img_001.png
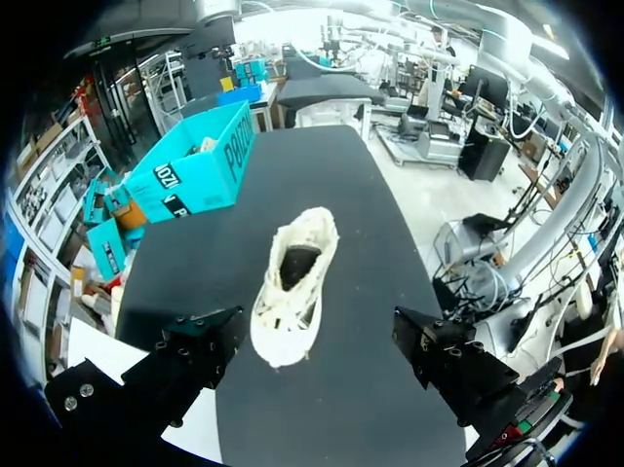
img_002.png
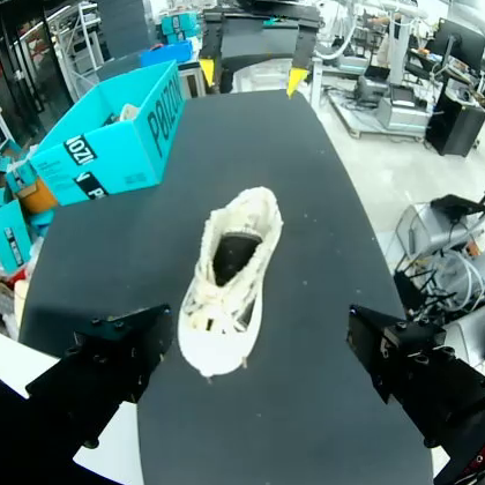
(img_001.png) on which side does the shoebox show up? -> left
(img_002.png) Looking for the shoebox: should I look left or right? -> left
